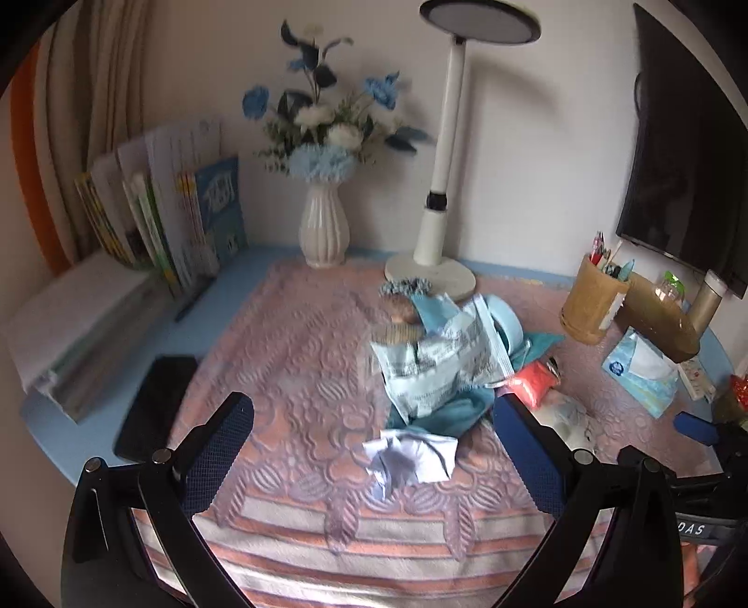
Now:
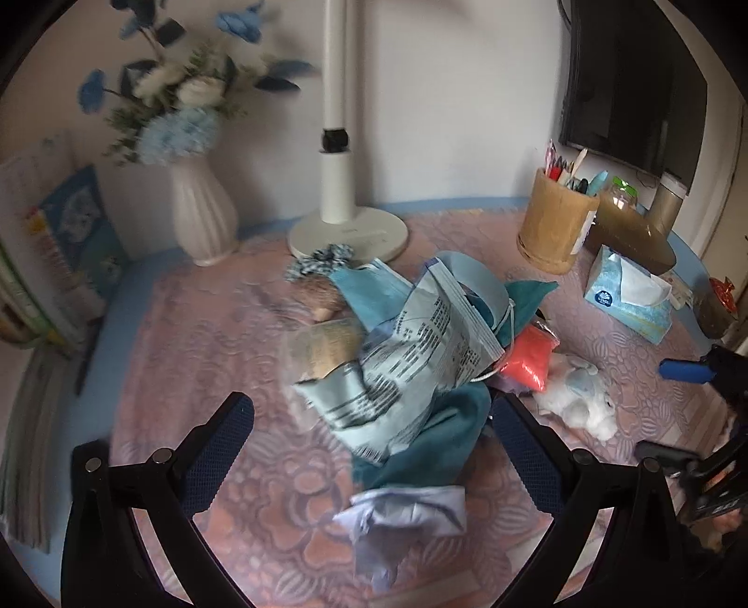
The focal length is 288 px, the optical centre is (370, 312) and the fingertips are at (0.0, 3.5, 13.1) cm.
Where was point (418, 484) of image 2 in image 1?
[428, 431]
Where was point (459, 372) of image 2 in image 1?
[477, 372]
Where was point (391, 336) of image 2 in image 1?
[440, 334]
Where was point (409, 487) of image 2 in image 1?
[422, 432]
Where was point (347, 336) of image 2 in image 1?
[412, 334]
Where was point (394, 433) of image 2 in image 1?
[424, 392]
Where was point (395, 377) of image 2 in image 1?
[435, 357]
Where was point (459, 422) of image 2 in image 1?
[469, 409]
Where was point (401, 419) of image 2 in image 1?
[432, 382]
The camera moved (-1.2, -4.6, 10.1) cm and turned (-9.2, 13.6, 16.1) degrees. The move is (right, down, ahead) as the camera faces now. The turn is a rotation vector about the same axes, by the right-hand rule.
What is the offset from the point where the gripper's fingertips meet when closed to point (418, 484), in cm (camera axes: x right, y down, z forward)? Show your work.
Match in image 1: (428, 431)
Lens distortion: too large to triangulate
Estimated depth: about 15.3 cm
Right of the camera: about 2.9 cm
Down from the camera: about 10.6 cm
From the fingertips = (right, down, depth) - fingertips = (2.9, 10.6, 15.3) - (0.0, 3.5, 13.1) = (2.9, 7.1, 2.2) cm
Between the fingers? no
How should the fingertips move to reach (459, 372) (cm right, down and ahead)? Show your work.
Match in image 1: (477, 372)
Lens distortion: small
Corrected for the turn = (477, 372) rotated by (9.2, -13.6, -16.1) degrees = (409, 303)
Disparity in y = 303 - 372 = -69 px
Pixels from centre = 303 - 312 = -9 px
Depth = (focal length * move down - pixels from centre * move ahead) / disparity = (288 * (-4.6) - (-9) * 10.1) / (-69) = (-1324.8 - (-90.9)) / (-69) = -1233.9 / (-69) = 17.9 cm
Right of the camera: about 5.8 cm
Down from the camera: about 3.9 cm
From the fingertips = (right, down, depth) - fingertips = (5.8, 3.9, 17.9) - (0.0, 3.5, 13.1) = (5.8, 0.4, 4.8) cm
Between the fingers? no
